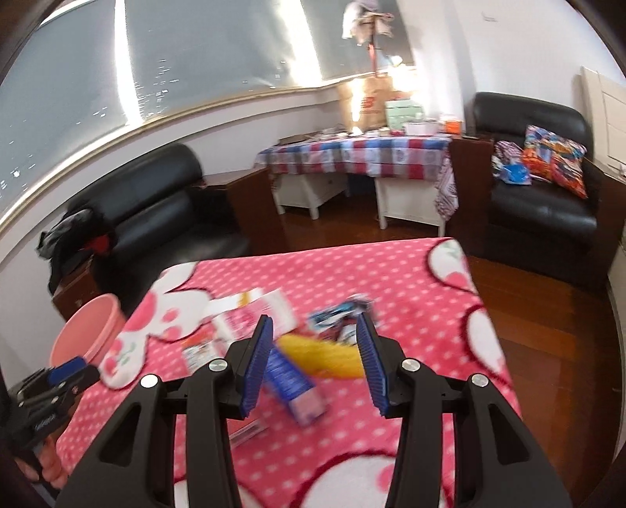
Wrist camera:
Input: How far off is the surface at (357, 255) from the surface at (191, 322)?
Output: The distance is about 0.251 metres.
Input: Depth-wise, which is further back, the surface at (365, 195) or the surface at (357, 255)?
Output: It's the surface at (365, 195).
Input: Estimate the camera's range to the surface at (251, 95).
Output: I'd estimate 1.363 metres.
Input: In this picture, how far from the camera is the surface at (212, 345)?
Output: Maybe 0.231 metres.
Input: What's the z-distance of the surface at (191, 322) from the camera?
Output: 0.299 metres, roughly.
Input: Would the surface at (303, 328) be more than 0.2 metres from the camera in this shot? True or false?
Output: true
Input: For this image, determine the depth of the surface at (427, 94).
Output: Estimated at 1.155 metres.
